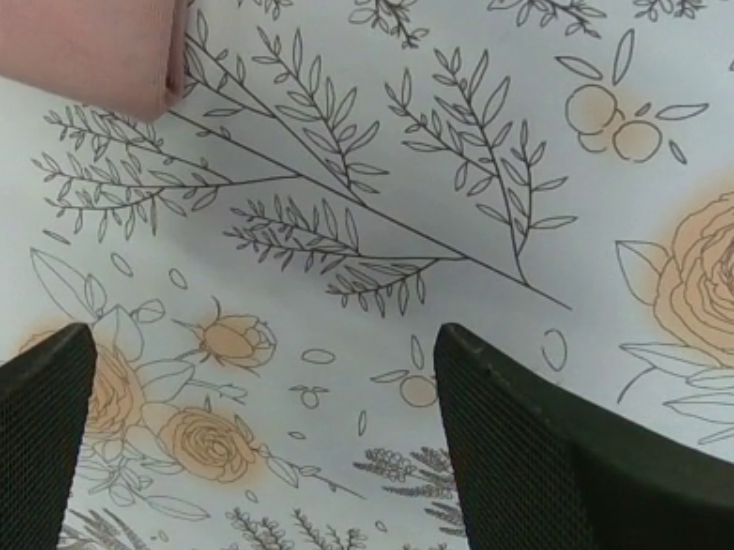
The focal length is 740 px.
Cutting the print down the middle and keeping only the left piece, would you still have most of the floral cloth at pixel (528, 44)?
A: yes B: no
B

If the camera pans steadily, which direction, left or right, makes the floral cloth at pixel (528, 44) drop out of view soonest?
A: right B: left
B

